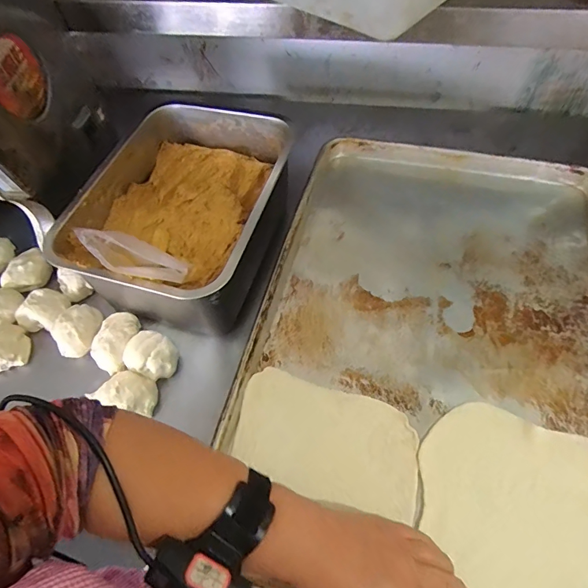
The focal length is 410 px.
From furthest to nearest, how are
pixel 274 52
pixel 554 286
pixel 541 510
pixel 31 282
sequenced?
pixel 274 52, pixel 31 282, pixel 554 286, pixel 541 510

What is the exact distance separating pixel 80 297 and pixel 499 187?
2.184 ft

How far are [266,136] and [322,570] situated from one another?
0.597 meters

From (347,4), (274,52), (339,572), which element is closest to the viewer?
(339,572)

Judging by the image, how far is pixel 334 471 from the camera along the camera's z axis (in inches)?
16.57

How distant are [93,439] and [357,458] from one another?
0.844 ft

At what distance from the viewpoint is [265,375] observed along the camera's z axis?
47.6 centimetres

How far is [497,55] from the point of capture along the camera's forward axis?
81.6cm

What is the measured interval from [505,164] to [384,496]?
49.8cm

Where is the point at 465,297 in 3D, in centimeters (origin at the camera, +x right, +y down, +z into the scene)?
(21.4, 0.5, 52.2)

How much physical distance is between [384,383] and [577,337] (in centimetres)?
23.3

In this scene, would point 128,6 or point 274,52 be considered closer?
point 128,6

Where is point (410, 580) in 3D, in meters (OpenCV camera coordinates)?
(0.089, 0.220, 0.319)

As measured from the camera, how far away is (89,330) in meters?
0.580

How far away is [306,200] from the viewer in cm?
60.4

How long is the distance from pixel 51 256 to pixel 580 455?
2.060 ft

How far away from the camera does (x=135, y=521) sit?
0.288 metres

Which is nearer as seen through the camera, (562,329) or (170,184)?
(562,329)

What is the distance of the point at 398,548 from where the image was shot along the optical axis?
0.328m

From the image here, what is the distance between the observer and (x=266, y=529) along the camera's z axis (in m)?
0.304

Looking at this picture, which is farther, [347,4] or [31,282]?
[31,282]

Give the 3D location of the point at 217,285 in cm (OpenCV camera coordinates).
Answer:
(-9.0, -0.9, 47.7)

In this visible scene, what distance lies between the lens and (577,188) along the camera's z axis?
60.1 centimetres
